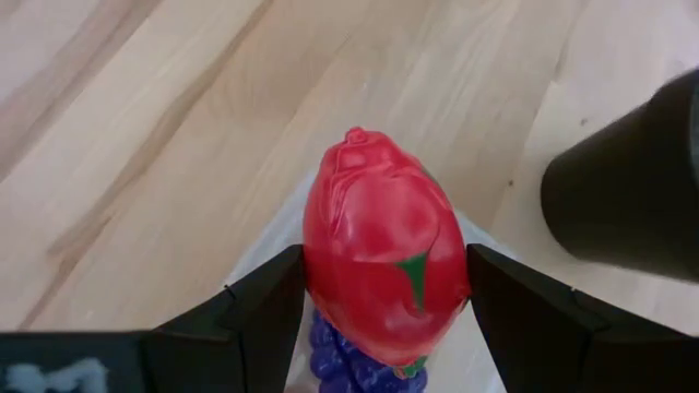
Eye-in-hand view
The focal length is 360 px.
Say the depth of the purple fruit at (x=335, y=357). (Unit: millimetres)
Answer:
155
Depth to the spot at (x=94, y=50), please. (Unit: millimetres)
Answer:
179
Determine whether the spot at (x=493, y=376) is positioned at a distance of less than 100 mm from the camera.
Answer:
no
Work out how far the spot at (x=571, y=355) is from the camera's viewpoint. (Unit: millimetres)
Answer:
61
What margin of depth does the spot at (x=362, y=114) have over the spot at (x=372, y=218), in millimetres?
Answer:
129
